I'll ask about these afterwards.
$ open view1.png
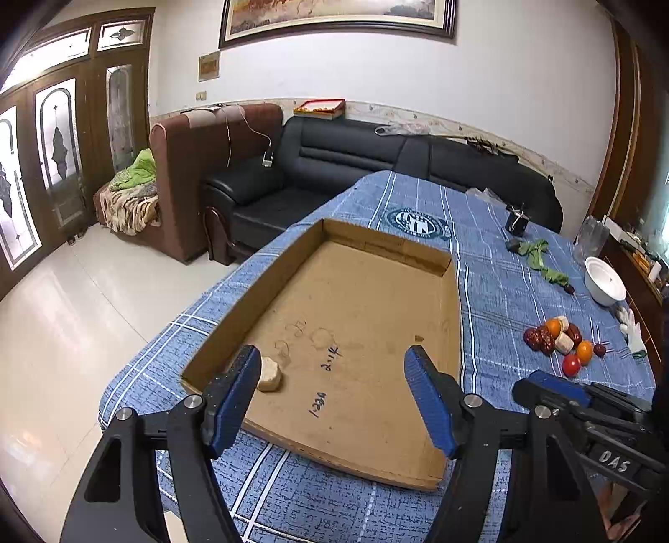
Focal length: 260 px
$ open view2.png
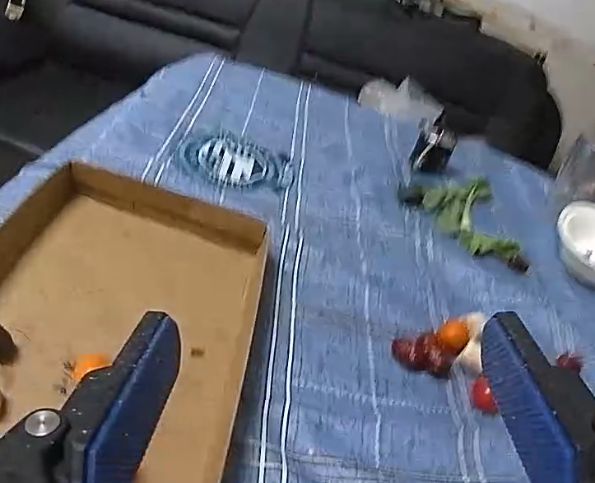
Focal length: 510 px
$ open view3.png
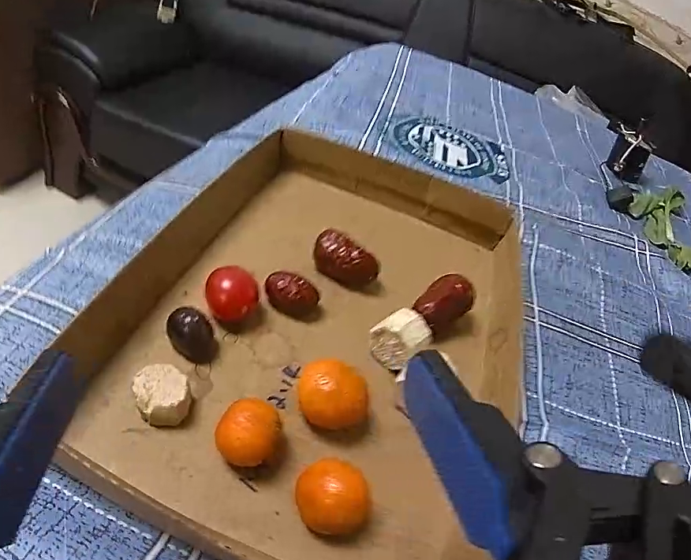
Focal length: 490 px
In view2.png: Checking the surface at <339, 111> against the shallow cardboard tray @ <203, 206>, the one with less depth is the shallow cardboard tray @ <203, 206>.
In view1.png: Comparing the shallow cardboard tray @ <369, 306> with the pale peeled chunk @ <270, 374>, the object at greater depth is the shallow cardboard tray.
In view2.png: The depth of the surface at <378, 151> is 0.75 m.
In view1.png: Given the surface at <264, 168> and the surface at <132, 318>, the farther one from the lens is the surface at <264, 168>.
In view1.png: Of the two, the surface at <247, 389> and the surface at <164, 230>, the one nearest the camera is the surface at <247, 389>.
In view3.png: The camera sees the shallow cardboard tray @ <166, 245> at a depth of 0.26 m.
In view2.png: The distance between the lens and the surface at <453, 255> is 0.56 m.
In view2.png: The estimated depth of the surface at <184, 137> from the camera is 0.61 m.
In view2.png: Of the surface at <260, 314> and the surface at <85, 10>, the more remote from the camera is the surface at <85, 10>.
